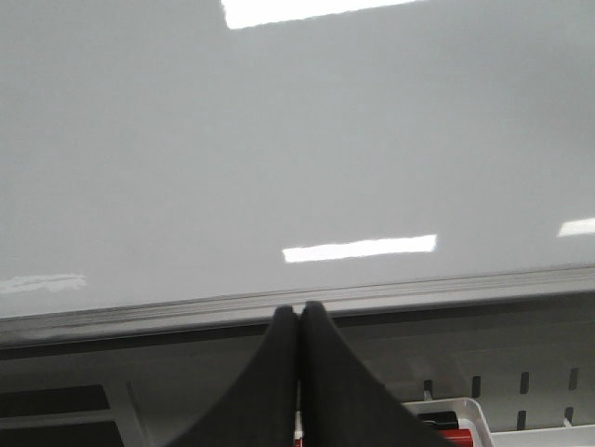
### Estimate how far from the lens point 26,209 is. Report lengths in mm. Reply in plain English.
About 338 mm.

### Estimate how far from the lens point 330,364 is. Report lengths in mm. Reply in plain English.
About 84 mm.

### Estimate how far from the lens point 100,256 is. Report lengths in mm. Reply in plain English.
About 329 mm.

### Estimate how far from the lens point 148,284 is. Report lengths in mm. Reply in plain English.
About 324 mm.

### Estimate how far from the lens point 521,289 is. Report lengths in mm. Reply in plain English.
About 300 mm.

